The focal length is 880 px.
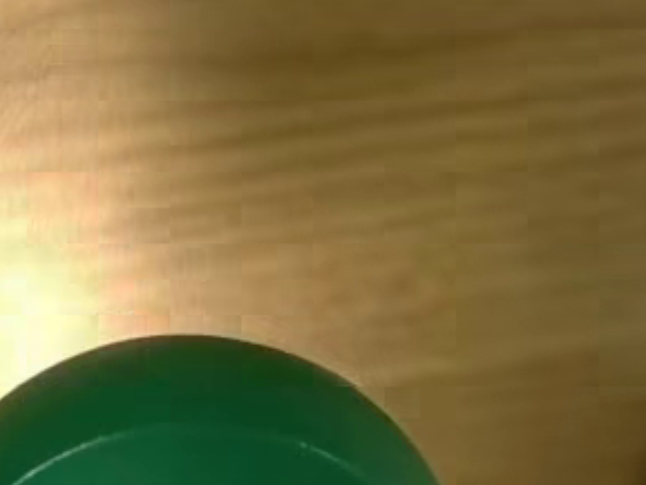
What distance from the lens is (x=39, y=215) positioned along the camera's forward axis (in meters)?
0.181

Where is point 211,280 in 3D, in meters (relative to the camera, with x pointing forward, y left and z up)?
(0.190, 0.024, -0.008)

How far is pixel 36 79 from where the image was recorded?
0.572ft

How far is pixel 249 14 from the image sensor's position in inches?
6.98

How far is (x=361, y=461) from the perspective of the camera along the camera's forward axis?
0.251 ft

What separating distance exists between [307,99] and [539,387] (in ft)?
0.277

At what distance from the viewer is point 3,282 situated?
0.184 metres

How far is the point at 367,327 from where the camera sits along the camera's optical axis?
197 mm

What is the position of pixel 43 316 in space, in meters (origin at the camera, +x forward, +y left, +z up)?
(0.187, 0.062, -0.016)

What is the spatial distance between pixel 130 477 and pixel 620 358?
15.8 cm

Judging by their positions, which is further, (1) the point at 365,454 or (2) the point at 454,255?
(2) the point at 454,255

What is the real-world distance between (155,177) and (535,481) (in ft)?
0.376

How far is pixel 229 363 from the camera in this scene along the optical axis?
8.0cm

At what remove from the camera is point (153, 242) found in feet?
0.611

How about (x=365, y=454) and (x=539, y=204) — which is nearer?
(x=365, y=454)

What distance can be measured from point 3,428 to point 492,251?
0.452 feet

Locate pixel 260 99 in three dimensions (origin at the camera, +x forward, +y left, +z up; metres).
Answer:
(0.182, 0.013, 0.029)

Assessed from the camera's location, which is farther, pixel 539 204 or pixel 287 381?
pixel 539 204

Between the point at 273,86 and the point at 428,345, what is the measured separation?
0.067 meters

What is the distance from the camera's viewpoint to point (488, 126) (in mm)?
190

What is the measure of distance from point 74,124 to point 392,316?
0.080 meters
